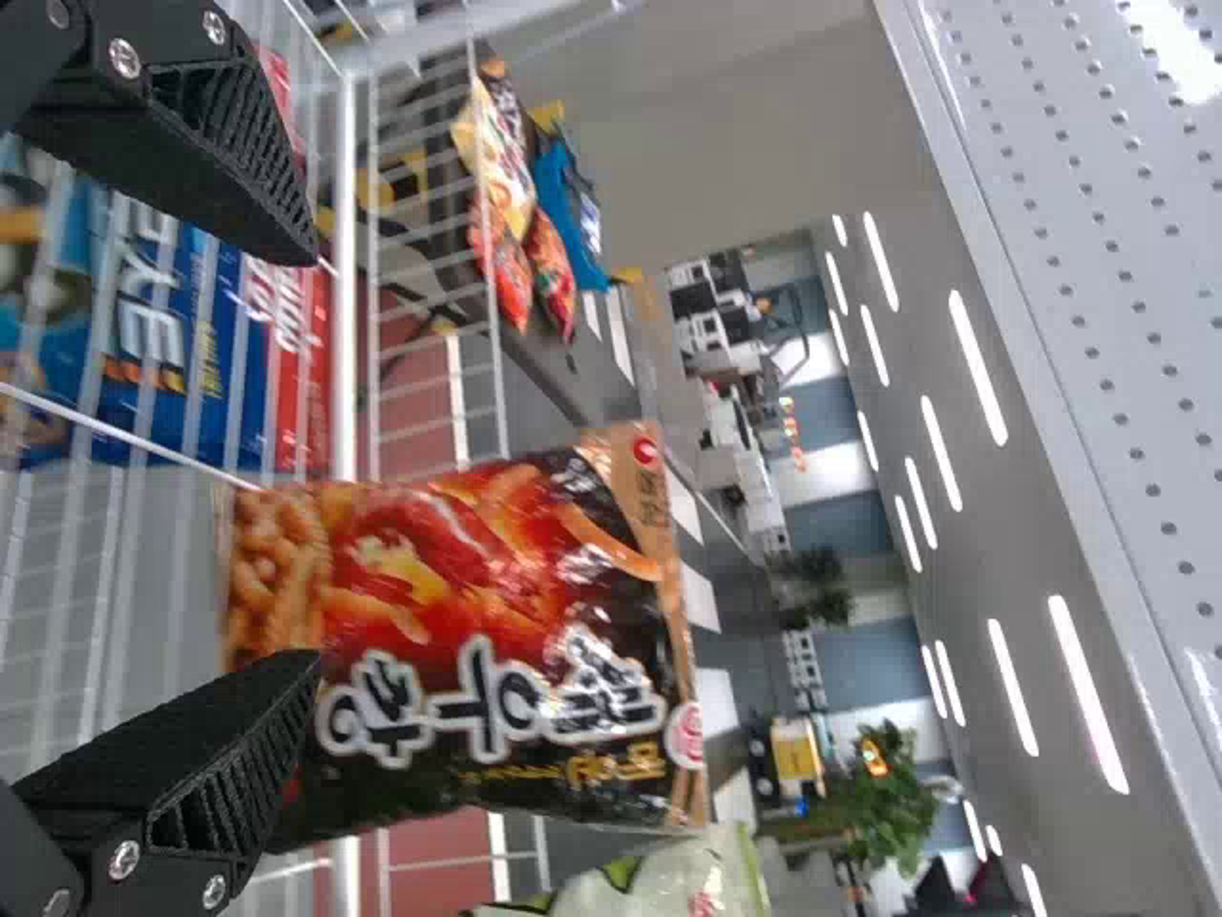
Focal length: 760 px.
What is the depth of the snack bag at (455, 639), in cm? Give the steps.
True span ≈ 12.8 cm
Edge pixels: (433, 480), (478, 803)
Span in pixels = √((478 - 433)² + (803 - 480)²) = 326 px
Depth = focal length × true span / span in pixels = 760 × 12.8 / 326 = 29.8 cm
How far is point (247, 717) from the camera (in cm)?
12.9
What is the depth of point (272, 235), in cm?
13.7
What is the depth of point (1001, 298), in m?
0.341
